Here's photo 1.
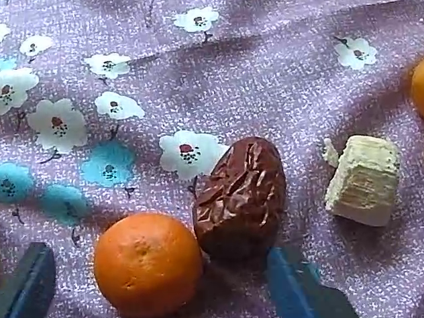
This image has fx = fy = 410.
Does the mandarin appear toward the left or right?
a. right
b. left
b
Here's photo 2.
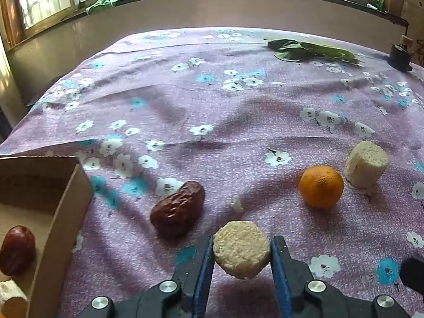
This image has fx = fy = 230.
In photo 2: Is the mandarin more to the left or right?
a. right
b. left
a
